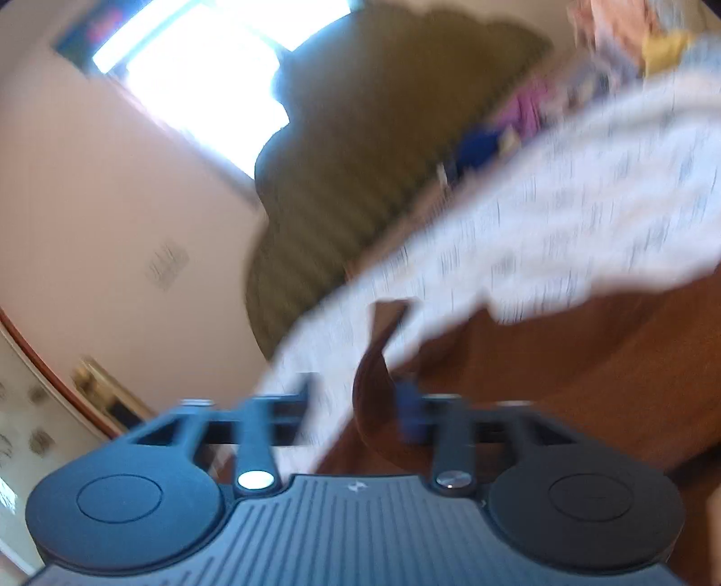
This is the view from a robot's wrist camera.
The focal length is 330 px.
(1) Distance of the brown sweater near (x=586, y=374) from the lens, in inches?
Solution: 6.7
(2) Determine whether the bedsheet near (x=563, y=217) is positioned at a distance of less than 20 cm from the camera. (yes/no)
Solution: No
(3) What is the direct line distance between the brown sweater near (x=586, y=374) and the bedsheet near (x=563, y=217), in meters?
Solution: 0.186
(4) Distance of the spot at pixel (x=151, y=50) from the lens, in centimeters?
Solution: 93.5
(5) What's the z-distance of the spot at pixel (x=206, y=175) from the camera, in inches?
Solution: 41.0
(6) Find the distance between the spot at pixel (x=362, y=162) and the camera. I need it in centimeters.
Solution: 109.3
